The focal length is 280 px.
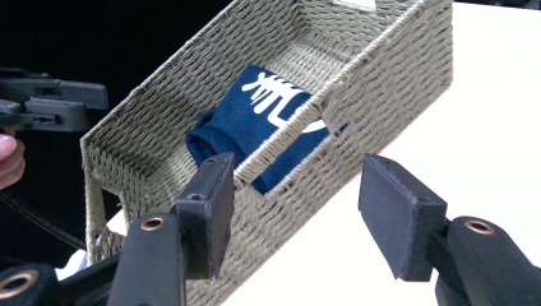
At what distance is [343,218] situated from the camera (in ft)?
0.91

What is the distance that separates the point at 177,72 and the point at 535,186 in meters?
0.41

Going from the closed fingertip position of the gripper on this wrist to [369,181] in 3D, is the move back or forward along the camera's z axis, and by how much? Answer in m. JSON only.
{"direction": "back", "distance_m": 0.021}

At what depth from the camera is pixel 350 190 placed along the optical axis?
11.51 inches

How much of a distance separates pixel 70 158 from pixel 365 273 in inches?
39.55

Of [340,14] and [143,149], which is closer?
[340,14]

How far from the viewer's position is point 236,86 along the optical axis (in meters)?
0.40

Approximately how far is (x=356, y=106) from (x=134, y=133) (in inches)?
12.76

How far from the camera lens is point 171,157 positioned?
0.46 metres

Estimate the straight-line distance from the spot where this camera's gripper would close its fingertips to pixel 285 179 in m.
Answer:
0.14

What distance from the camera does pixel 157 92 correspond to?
0.40m

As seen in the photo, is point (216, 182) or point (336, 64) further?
point (336, 64)

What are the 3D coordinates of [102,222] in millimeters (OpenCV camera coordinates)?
(-170, 71, 280)

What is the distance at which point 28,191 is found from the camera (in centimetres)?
93.1

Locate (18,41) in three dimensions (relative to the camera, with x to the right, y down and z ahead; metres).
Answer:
(-0.479, -0.212, 0.526)

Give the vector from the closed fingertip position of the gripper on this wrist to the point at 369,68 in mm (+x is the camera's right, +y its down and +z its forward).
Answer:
(72, -76, 114)

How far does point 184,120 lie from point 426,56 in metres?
0.34

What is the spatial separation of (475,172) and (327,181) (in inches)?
5.13

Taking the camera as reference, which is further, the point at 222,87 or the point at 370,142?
the point at 222,87

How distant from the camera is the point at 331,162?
0.26 meters

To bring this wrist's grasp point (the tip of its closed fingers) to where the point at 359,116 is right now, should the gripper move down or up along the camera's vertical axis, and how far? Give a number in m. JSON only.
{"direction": "up", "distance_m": 0.039}

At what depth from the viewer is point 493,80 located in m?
0.28

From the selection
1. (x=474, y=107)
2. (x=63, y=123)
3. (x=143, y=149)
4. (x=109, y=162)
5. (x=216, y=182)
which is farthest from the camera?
(x=143, y=149)

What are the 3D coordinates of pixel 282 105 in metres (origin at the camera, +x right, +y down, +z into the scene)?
(0.015, -0.057, 0.330)

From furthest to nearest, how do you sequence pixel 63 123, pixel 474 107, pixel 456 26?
1. pixel 456 26
2. pixel 474 107
3. pixel 63 123

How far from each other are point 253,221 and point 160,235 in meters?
0.19

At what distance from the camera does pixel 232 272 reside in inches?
10.61
